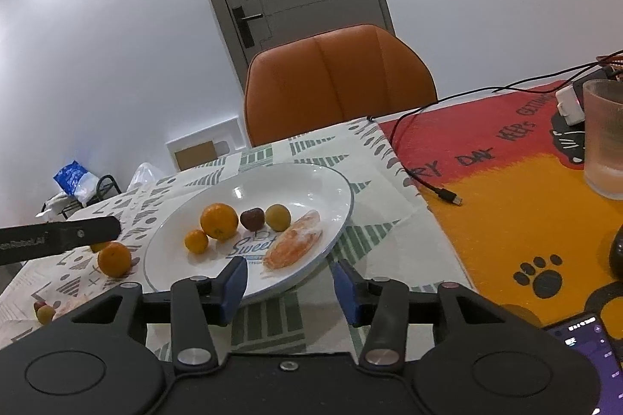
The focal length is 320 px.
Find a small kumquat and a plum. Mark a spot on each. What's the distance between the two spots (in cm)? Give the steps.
Small kumquat: pixel (196, 241), depth ≈ 30.3 cm
Plum: pixel (252, 218), depth ≈ 31.8 cm
Difference across the image ≈ 5.8 cm
Depth difference = 31.8 − 30.3 = 1.5 cm
Total distance = √(difference across the image² + depth difference²) = √(5.8² + 1.5²) = 6.0 cm
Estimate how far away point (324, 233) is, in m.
0.268
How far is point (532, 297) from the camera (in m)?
0.162
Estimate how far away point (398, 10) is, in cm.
136.2
